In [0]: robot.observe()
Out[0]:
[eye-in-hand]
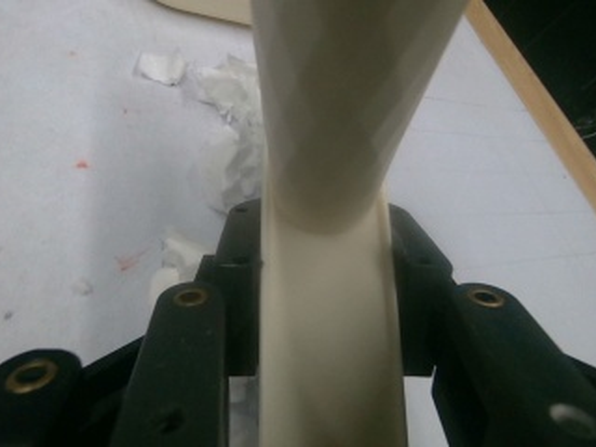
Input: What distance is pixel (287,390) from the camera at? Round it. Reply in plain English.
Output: Depth: 7cm.
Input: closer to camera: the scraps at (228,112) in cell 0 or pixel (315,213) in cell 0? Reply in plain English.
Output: Pixel (315,213) in cell 0 is closer.
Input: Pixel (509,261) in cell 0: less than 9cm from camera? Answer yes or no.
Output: no
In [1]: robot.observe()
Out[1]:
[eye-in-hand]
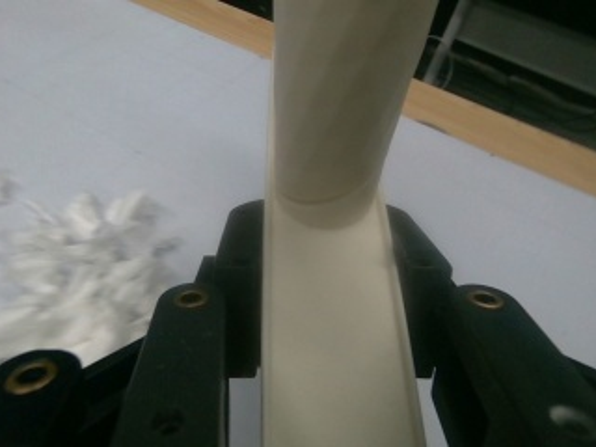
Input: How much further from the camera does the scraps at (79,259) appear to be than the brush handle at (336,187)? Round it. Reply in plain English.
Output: by 11cm
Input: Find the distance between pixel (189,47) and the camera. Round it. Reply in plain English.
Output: 34cm or so.
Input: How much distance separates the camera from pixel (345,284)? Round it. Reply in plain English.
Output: Pixel (345,284) sits about 8cm away.
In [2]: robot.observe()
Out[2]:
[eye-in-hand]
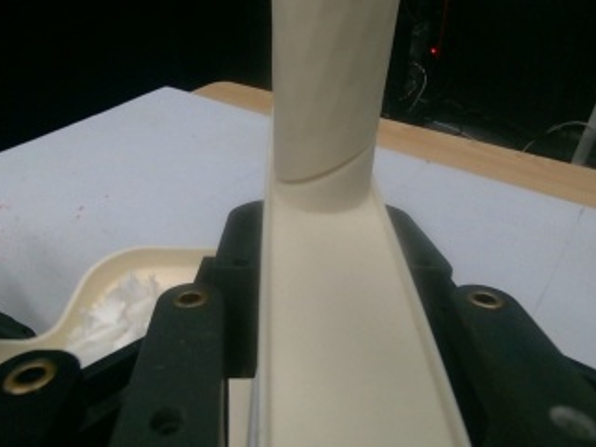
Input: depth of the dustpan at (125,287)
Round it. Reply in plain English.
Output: About 25cm from the camera.
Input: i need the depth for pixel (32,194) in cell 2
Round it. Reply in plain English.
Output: It's 36cm away.
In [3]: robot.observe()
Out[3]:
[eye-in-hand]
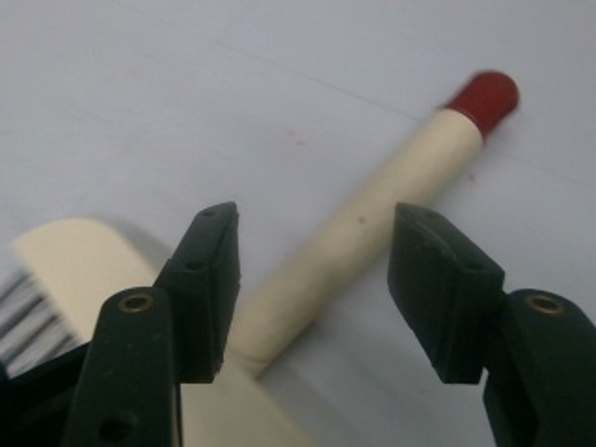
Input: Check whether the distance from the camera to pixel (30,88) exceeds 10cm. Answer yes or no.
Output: yes
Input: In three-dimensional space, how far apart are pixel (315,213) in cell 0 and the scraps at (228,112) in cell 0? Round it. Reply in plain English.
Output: Best guess: 12cm.
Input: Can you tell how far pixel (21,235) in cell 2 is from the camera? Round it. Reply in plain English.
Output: Approximately 31cm.
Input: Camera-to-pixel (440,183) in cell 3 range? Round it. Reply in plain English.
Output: 16cm or so.
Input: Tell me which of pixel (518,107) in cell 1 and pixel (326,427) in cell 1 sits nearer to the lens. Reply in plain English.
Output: Pixel (326,427) in cell 1 is closer to the camera.
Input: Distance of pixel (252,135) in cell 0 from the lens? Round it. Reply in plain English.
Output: Estimated at 19cm.
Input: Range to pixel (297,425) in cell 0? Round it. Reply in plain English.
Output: About 7cm.
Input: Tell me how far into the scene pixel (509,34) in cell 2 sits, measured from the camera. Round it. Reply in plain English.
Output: I'd estimate 149cm.
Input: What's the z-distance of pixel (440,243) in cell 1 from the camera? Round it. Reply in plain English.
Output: About 24cm.
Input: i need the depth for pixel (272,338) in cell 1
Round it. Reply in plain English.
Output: The depth is 7cm.
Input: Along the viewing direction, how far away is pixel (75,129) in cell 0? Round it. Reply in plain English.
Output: Roughly 16cm from the viewpoint.
